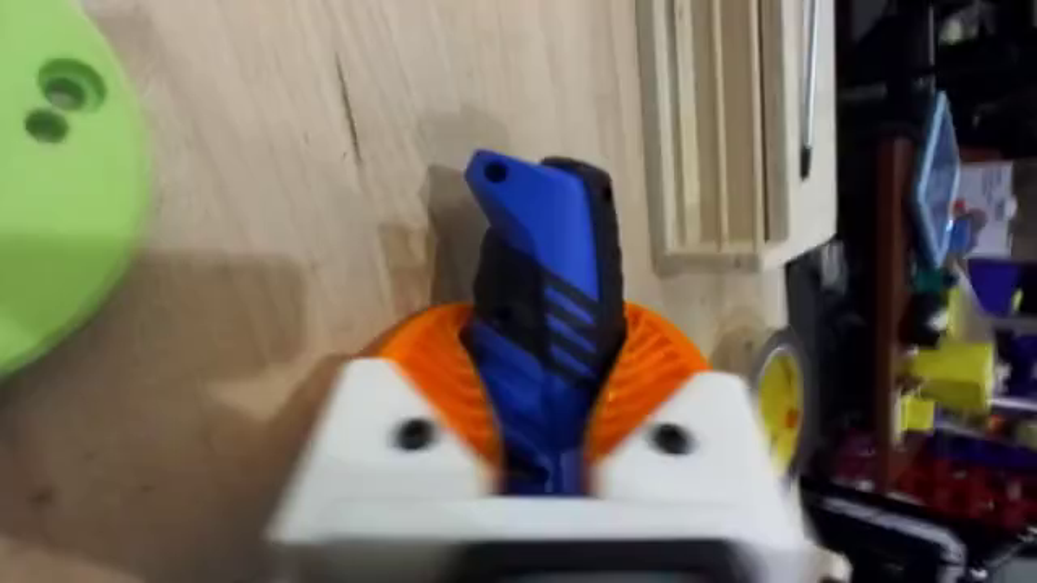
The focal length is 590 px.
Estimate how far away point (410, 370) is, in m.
0.15
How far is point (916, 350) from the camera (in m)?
1.19
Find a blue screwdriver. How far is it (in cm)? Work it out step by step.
Pixel: (543, 308)
Edges: (469, 322), (624, 325)
Apparent size = sqrt((624 - 469)**2 + (325 - 322)**2) = 155 px
Actual size ~ 4.6 cm
Distance = focal length * actual size / apparent size = 590 * 4.6 / 155 = 17.5 cm
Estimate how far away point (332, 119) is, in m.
0.17
